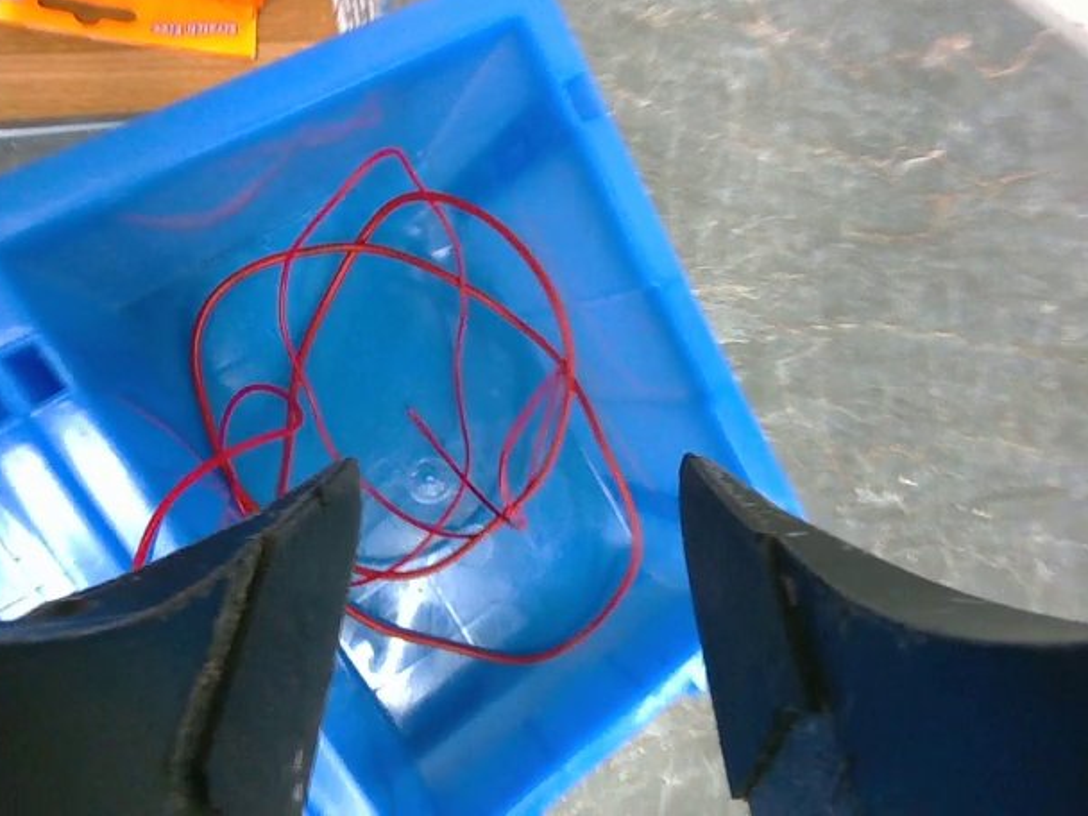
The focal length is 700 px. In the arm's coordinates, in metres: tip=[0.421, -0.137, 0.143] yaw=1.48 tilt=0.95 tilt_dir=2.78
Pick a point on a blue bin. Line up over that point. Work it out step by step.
Blue bin: pixel (85, 256)
Where the gripper would land: (401, 449)
Offset right in the picture ≈ -0.091 m
Offset up in the picture ≈ 0.051 m
Picture right, in the arm's axes = (cos(yaw), sin(yaw)) = (cos(1.48), sin(1.48)) = (0.091, 0.996)
Picture up, in the arm's axes = (-sin(yaw), cos(yaw)) = (-0.996, 0.091)
Move = offset right * picture right + offset up * picture up = -0.091 * (0.091, 0.996) + 0.051 * (-0.996, 0.091) = (-0.059, -0.086) m
New position = tip + move = (0.421, -0.137) + (-0.059, -0.086) = (0.362, -0.223) m
Length of the move = sqrt((-0.059)^2 + (-0.086)^2) = 0.104 m
Lined up already (within 0.02 m)? 0.104 >= 0.02, so no
